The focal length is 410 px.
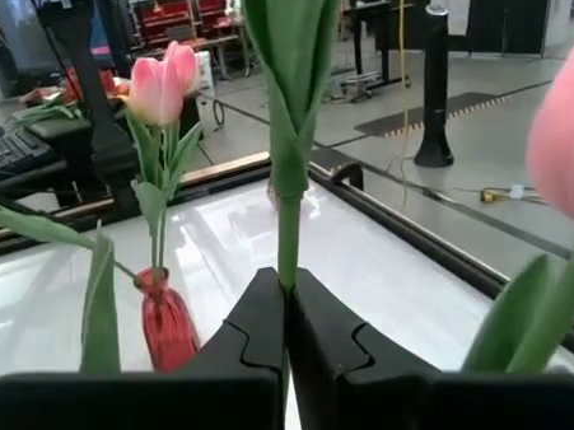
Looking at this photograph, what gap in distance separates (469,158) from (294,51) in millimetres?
3362

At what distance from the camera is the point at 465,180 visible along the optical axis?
9.331 ft

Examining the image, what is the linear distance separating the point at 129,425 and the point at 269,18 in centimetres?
7.6

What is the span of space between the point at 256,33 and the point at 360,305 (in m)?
0.457

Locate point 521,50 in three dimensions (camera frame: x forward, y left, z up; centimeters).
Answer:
(559.7, -298.4, 212.1)

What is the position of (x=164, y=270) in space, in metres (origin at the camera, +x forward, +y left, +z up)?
(0.411, 0.126, -0.057)

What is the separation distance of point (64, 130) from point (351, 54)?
500.8 cm

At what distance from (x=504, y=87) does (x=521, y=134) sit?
56.75 inches

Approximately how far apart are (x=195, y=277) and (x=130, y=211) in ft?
0.967

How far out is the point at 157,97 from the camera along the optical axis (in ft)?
0.846

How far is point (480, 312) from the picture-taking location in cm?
47.6

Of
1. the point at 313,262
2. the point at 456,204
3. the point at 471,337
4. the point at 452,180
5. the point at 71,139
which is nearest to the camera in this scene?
the point at 471,337

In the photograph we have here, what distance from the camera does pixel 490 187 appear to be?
2708mm

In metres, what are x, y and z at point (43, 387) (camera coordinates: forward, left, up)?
(0.032, 0.020, -0.014)

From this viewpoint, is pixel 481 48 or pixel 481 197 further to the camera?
pixel 481 48

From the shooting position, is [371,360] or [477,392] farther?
[371,360]

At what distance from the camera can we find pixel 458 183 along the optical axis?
2.820 metres

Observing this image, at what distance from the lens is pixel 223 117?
4.969 meters

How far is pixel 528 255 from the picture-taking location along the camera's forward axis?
2.057 meters

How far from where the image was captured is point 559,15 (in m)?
5.310

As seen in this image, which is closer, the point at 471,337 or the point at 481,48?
the point at 471,337

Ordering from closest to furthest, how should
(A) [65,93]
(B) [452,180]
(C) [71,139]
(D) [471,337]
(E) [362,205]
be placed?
(D) [471,337], (E) [362,205], (C) [71,139], (A) [65,93], (B) [452,180]

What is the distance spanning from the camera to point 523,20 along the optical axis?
5.423m
